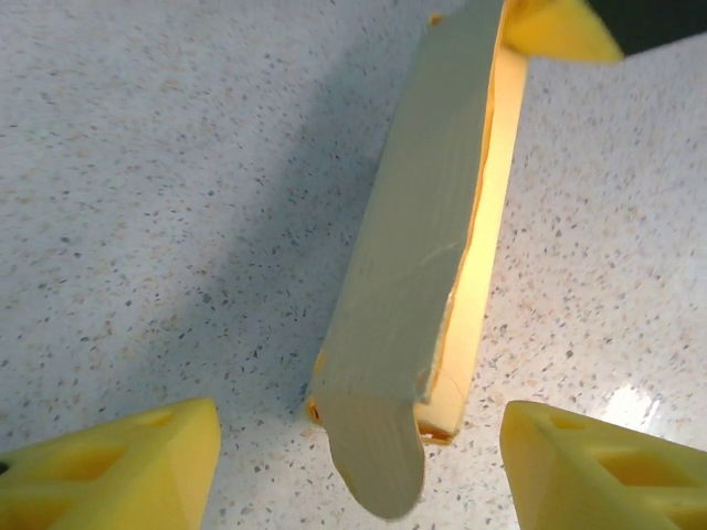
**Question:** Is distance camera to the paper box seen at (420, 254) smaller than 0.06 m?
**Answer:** No

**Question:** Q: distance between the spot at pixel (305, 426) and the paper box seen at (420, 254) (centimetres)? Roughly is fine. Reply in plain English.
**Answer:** Measured point to point, the spot at pixel (305, 426) and the paper box seen at (420, 254) are 13 cm apart.

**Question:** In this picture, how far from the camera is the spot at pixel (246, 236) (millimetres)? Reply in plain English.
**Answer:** In this image, the depth of the spot at pixel (246, 236) is roughly 238 mm.

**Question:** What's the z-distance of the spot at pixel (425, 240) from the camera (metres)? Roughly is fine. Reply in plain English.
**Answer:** The spot at pixel (425, 240) has a depth from the camera of 0.12 m.

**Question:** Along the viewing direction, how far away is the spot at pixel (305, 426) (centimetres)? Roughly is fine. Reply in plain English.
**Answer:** Seen from the camera, the spot at pixel (305, 426) lies at a depth of 20 cm.

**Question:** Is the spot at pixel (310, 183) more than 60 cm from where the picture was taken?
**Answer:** No

